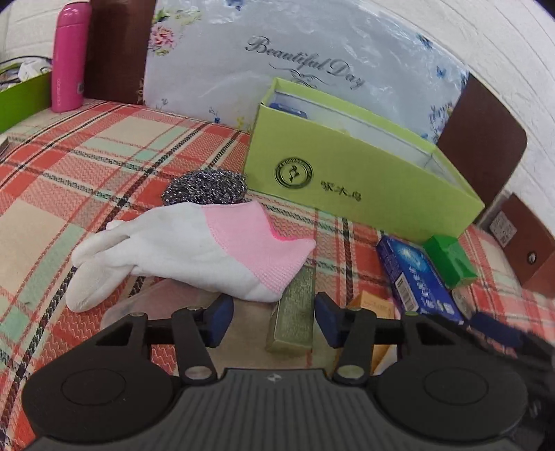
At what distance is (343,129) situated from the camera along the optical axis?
0.348 m

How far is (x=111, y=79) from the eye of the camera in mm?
323

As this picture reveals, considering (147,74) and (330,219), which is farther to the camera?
(147,74)

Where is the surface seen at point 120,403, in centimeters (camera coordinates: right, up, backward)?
(-3.5, -3.9, -4.2)

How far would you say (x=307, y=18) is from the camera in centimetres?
25.4

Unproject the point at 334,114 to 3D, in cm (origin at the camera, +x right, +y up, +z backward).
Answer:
(8.7, 17.4, -33.5)

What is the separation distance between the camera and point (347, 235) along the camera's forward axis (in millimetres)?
254

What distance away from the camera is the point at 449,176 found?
0.991 feet

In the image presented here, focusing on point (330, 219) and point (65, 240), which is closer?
point (65, 240)

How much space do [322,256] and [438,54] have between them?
1.156 ft

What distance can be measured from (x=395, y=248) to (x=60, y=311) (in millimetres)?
278

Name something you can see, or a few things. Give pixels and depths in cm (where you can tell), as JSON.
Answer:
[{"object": "brown box", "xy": [527, 243]}, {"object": "olive bar", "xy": [295, 312], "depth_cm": 14.3}, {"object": "green box", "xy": [449, 260], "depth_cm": 22.3}, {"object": "orange box", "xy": [373, 309]}, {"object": "steel scourer", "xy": [205, 189], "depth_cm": 18.2}, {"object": "blue box", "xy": [413, 278], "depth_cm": 19.0}]

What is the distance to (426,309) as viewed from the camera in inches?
6.21

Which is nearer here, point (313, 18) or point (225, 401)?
point (225, 401)

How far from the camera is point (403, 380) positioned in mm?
52

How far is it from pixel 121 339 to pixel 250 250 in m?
0.098

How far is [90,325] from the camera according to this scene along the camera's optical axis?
121 mm

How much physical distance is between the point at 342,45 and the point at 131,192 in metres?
0.322
